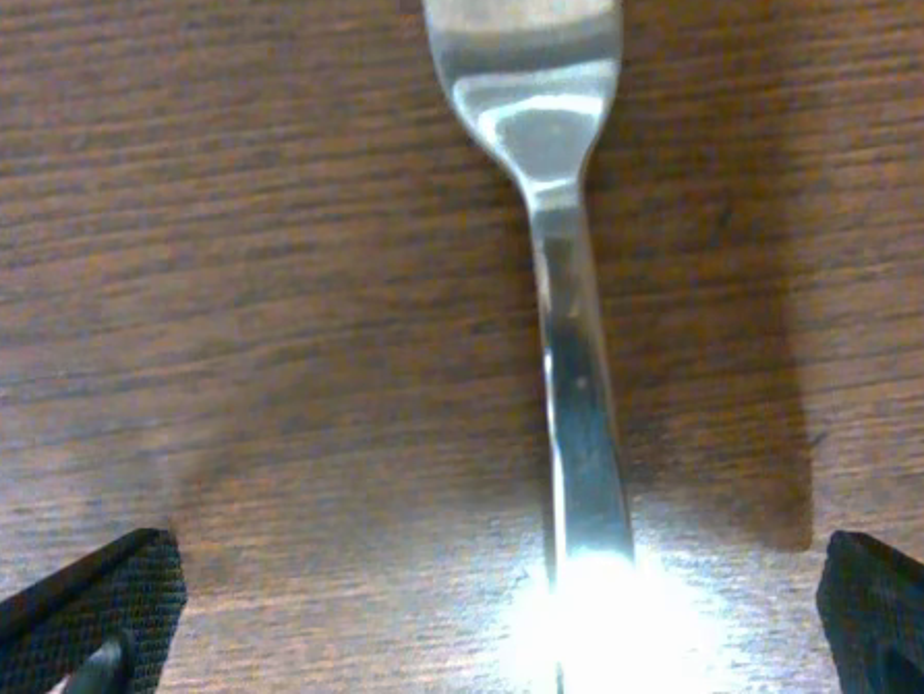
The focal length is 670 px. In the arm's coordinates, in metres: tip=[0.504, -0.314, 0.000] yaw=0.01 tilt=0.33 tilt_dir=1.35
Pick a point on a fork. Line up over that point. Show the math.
Fork: at (525, 23)
Spot straight below the gripper: (488, 545)
Error right in the image ≈ 0.004 m
Error up in the image ≈ 0.073 m
Image right, in the arm's axes = (cos(yaw), sin(yaw)) = (cos(0.01), sin(0.01)) = (1.000, 0.010)
Image up, in the arm's axes = (-sin(yaw), cos(yaw)) = (-0.010, 1.000)
Move = error right * image right + error up * image up = 0.004 * (1.000, 0.010) + 0.073 * (-0.010, 1.000) = (0.003, 0.073) m
Goal = tip + move = (0.504, -0.314) + (0.003, 0.073) = (0.507, -0.241) m
Distance to move = sqrt(0.003^2 + 0.073^2) = 0.073 m
Lined up before the move (within 0.02 m)? 0.073 >= 0.02, so no
